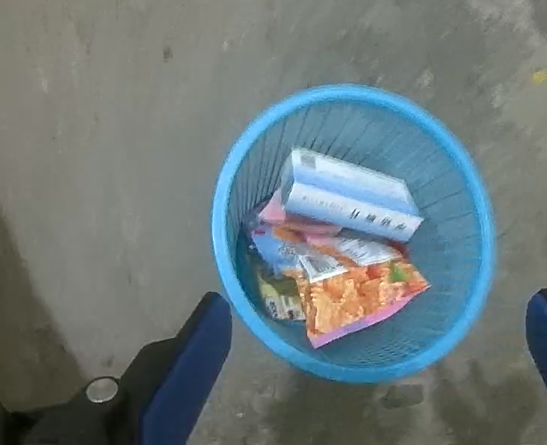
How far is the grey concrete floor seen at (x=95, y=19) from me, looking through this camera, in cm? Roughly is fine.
About 57 centimetres from the camera.

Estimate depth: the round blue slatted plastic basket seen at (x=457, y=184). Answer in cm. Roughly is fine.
Close to 41 centimetres.

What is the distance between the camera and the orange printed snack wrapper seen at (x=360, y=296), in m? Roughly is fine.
That's 0.41 metres.

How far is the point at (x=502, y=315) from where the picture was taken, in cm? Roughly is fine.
The point at (x=502, y=315) sits about 61 centimetres away.

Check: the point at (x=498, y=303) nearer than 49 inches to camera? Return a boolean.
True

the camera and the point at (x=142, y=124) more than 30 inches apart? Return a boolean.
False

